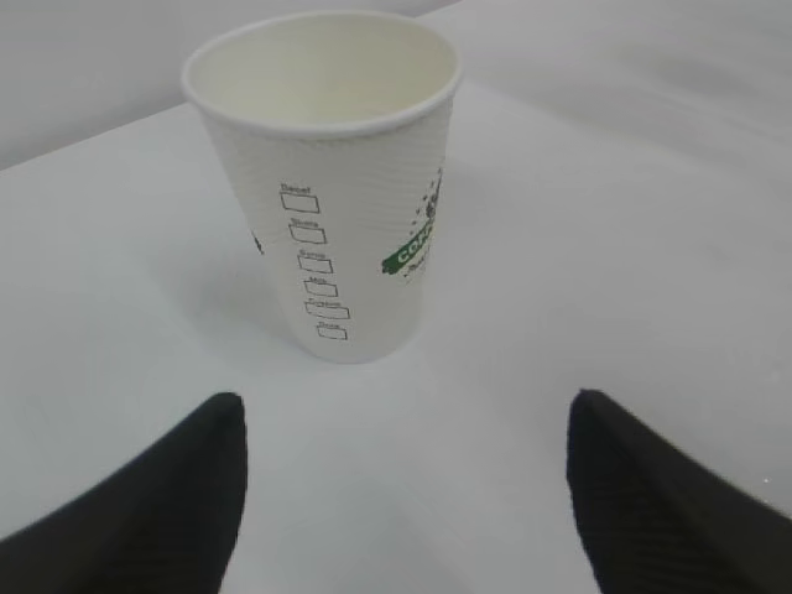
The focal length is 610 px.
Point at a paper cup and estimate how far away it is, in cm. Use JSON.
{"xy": [326, 105], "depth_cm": 23.7}
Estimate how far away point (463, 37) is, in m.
0.507
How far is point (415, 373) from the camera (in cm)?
25.0
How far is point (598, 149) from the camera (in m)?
0.372
